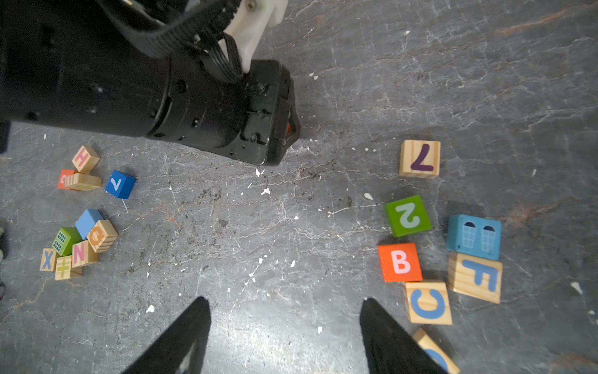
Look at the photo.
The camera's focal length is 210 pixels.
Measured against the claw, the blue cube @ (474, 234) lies right.
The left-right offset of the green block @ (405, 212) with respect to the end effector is 10.4 cm right.
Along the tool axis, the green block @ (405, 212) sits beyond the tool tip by 9.7 cm.
